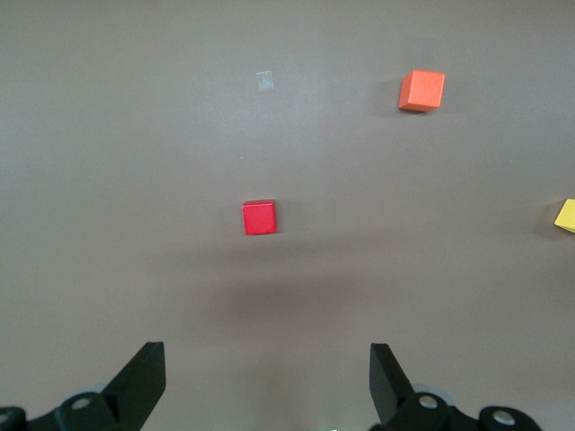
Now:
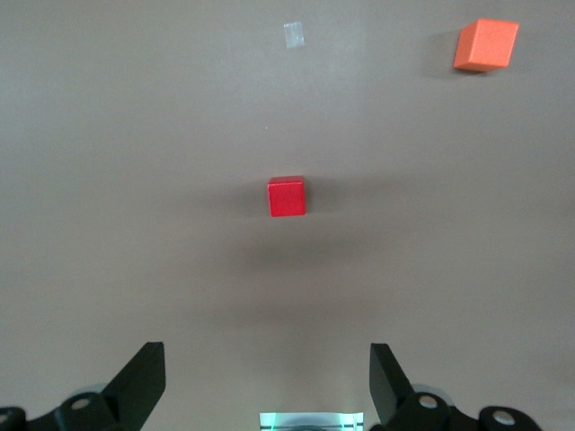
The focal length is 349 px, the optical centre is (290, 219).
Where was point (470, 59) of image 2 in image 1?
[409, 101]
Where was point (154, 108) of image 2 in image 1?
[143, 140]
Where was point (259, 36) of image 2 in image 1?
[235, 81]
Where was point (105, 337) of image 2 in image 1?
[84, 357]
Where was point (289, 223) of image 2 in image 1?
[262, 242]
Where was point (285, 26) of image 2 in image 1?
[257, 74]
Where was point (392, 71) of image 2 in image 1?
[348, 110]
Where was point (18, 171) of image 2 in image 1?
[13, 196]
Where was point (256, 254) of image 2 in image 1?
[232, 272]
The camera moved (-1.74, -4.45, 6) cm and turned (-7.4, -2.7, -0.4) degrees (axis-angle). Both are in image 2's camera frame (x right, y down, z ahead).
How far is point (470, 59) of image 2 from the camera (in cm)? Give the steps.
Same point in image 1: (409, 101)
Lens distortion: small
Corrected for the turn = (409, 101) rotated by (7.4, 2.7, 0.4) degrees = (436, 46)
Parallax in x = 436 - 470 = -34 px
Pixels from centre = 436 - 290 = 146 px
Depth = (focal length * move right - pixels from centre * move ahead) / parallax = (349 * (-1.74) - 146 * 6) / (-34) = (-607.26 - 876) / (-34) = -1483.26 / (-34) = 43.6 cm
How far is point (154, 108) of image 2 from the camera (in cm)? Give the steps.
Same point in image 1: (143, 140)
Lens distortion: small
Corrected for the turn = (143, 140) rotated by (7.4, 2.7, 0.4) degrees = (158, 92)
Parallax in y = 92 - 108 = -16 px
Pixels from centre = 92 - 219 = -127 px
Depth = (focal length * move down - pixels from centre * move ahead) / parallax = (349 * (-4.45) - (-127) * 6) / (-16) = (-1553.05 - (-762)) / (-16) = -791.05 / (-16) = 49.4 cm
